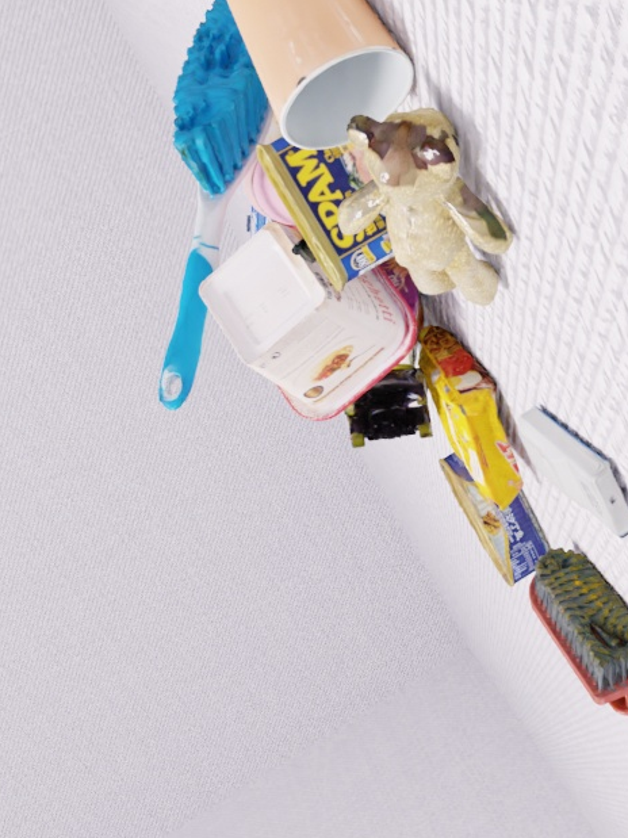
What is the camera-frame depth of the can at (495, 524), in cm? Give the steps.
Opposite edges: (454, 454), (524, 579)
Real span parallel to the image plane ≈ 13.3 cm
Apparent span = √((524 − 454)² + (579 − 454)²) = 143 px
Focal length ≈ 1240 px
Distance from the camera = focal length × real span ÷ apparent span = 1240 × 13.3 ÷ 143 = 115.3 cm
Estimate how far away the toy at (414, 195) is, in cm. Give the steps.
Opposite edges: (426, 109), (428, 295)
Real span parallel to the image plane ≈ 10.3 cm
Apparent span = √((428 − 426)² + (295 − 109)²) = 186 px
Distance from the camera = focal length × real span ÷ apparent span = 1240 × 10.3 ÷ 186 = 68.7 cm
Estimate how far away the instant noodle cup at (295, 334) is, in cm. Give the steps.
Opposite edges: (252, 235), (385, 376)
Real span parallel to the image plane ≈ 13.8 cm
Apparent span = √((385 − 252)² + (376 − 235)²) = 194 px
Distance from the camera = focal length × real span ÷ apparent span = 1240 × 13.8 ÷ 194 = 88.2 cm
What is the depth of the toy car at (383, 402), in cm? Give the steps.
Opposite edges: (345, 412), (427, 400)
Real span parallel to the image plane ≈ 6.6 cm
Apparent span = √((427 − 345)² + (412 − 400)²) = 83 px
Distance from the camera = focal length × real span ÷ apparent span = 1240 × 6.6 ÷ 83 = 98.6 cm
